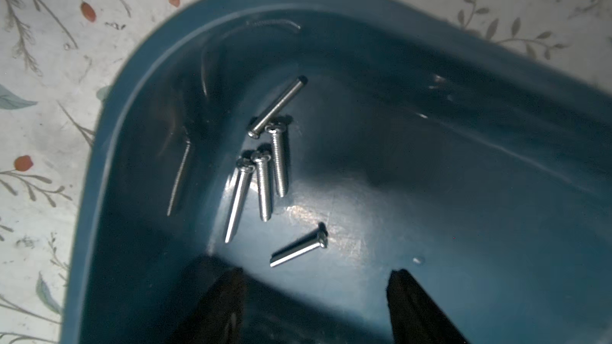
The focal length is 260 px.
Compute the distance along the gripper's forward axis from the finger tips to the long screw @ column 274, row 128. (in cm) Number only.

4.5

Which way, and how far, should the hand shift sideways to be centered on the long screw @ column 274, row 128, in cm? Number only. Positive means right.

-2.2

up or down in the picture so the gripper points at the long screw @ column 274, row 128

up

